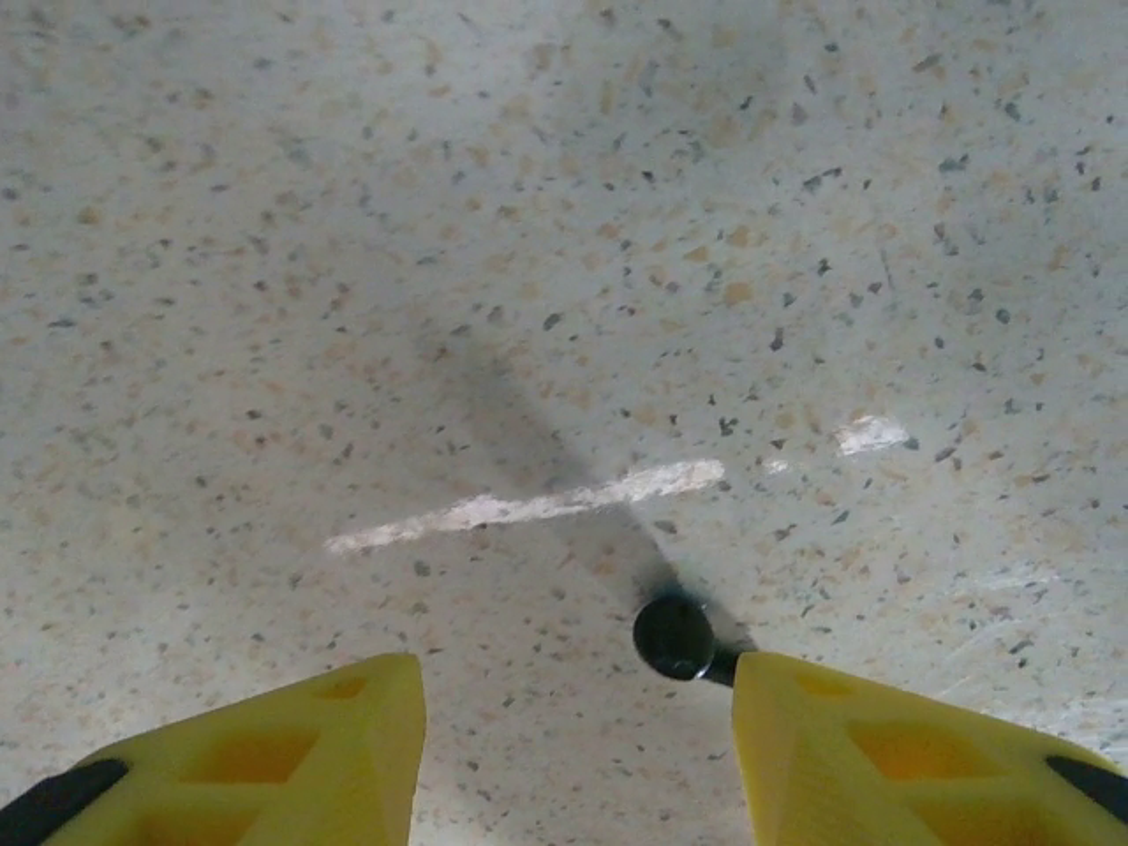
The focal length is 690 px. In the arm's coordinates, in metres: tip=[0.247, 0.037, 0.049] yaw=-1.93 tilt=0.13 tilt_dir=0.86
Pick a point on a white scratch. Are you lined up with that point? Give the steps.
White scratch: at (529, 508)
Spot straight below the gripper: (601, 527)
Gap right in the picture ≈ -0.014 m
Gap up in the picture ≈ 0.002 m
Picture right, in the arm's axes = (cos(yaw), sin(yaw)) = (cos(-1.93), sin(-1.93)) = (-0.352, -0.936)
Picture up, in the arm's axes = (-sin(yaw), cos(yaw)) = (0.936, -0.352)
Move = gap right * picture right + gap up * picture up = -0.014 * (-0.352, -0.936) + 0.002 * (0.936, -0.352) = (0.007, 0.012) m
Target = tip + move = (0.247, 0.037) + (0.007, 0.012) = (0.254, 0.049) m
Distance to move = sqrt(0.007^2 + 0.012^2) = 0.014 m
Lined up (within 0.02 m)? 0.014 < 0.02, so yes
